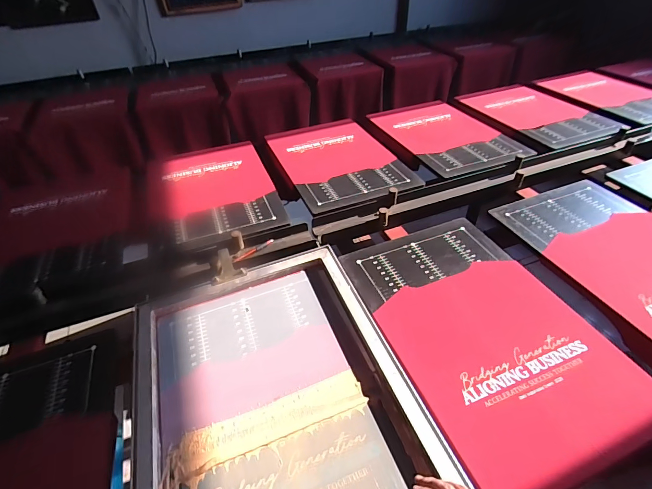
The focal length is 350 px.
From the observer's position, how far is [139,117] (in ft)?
5.426

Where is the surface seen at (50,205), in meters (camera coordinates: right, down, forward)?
(-0.886, -0.125, 1.124)

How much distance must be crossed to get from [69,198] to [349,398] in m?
1.110

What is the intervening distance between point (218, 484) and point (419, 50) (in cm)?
223.3

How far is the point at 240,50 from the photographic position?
2111 millimetres

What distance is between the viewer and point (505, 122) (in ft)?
4.659

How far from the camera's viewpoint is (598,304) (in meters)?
0.783

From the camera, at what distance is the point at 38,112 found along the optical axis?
1571 millimetres

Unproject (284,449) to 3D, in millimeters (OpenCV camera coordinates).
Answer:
(-67, 333, 568)

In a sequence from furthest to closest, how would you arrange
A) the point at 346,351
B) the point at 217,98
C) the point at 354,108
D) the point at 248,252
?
1. the point at 354,108
2. the point at 217,98
3. the point at 248,252
4. the point at 346,351

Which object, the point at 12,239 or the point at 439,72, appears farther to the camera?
the point at 439,72

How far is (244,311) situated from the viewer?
0.774 meters

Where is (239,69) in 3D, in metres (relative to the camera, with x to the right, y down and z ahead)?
(-0.492, -0.995, 1.982)

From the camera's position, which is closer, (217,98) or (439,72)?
(217,98)

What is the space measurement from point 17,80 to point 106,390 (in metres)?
2.023

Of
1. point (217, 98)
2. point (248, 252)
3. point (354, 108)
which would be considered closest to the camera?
point (248, 252)

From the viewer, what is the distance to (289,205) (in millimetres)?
1068

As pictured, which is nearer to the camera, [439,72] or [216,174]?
[216,174]

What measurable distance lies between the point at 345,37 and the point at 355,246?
1714 millimetres

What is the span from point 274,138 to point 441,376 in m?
1.087

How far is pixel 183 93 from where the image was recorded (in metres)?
1.738

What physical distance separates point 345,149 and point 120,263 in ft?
2.727

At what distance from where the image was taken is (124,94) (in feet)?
5.731
